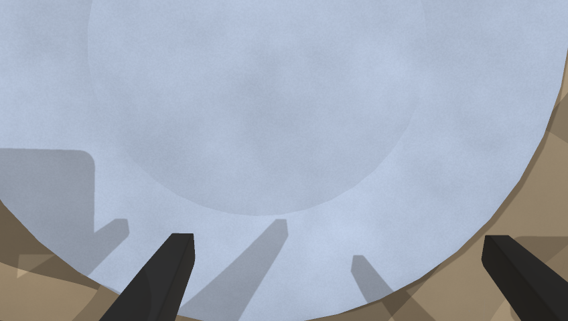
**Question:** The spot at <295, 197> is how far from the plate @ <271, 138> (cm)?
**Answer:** 3.3 centimetres.

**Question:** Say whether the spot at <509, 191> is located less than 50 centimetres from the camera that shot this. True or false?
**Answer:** True.

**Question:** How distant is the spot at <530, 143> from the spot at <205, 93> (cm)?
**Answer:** 14.9 centimetres.

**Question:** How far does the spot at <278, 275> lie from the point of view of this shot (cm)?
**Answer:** 24.3 centimetres.

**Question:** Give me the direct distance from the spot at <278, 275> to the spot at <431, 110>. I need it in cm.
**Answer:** 11.1 centimetres.

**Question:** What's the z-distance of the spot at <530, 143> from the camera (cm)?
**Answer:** 21.7 centimetres.

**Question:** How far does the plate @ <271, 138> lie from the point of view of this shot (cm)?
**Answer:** 22.6 centimetres.

